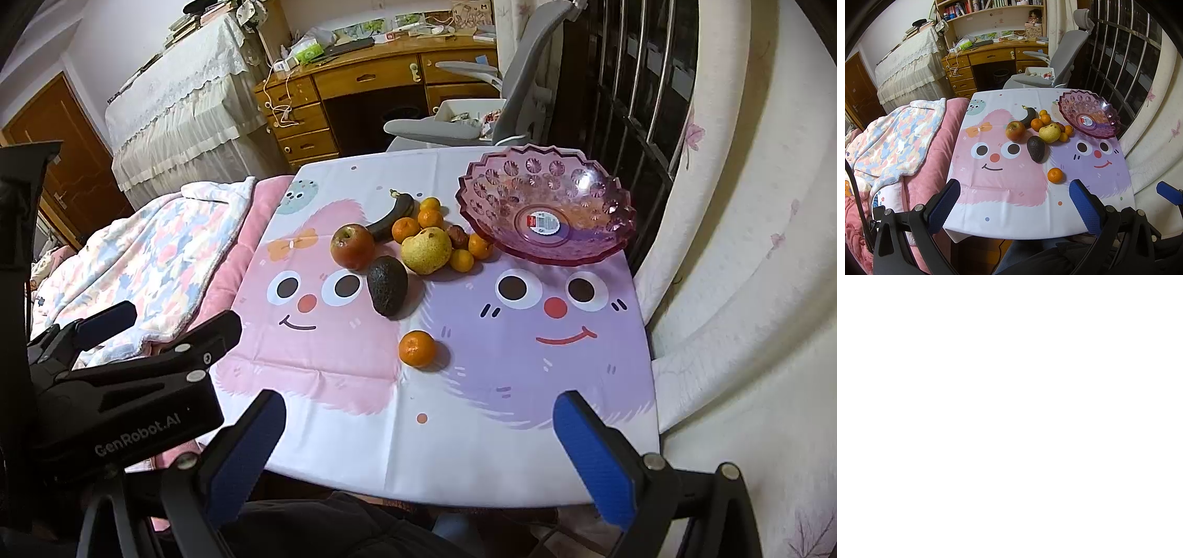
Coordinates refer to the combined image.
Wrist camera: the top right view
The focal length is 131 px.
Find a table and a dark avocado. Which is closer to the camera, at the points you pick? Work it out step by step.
Table: pixel (1014, 224), depth ≈ 31.0 cm
Dark avocado: pixel (1036, 149), depth ≈ 38.4 cm
Compare the depths: 31.0 < 38.4
Closer to the camera: table
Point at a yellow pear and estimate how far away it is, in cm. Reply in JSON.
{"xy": [1050, 132], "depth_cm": 39.5}
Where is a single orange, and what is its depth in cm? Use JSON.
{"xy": [1054, 175], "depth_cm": 34.7}
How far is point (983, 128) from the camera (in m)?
0.511
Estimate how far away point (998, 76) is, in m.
1.597
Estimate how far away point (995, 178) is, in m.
0.392
